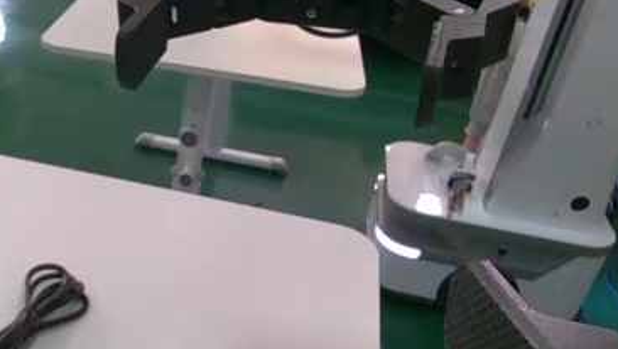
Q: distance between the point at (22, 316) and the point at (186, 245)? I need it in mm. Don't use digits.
two hundred twenty-five millimetres
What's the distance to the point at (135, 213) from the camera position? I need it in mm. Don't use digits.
eight hundred sixty millimetres
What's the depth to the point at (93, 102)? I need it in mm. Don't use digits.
two thousand nine hundred twenty millimetres
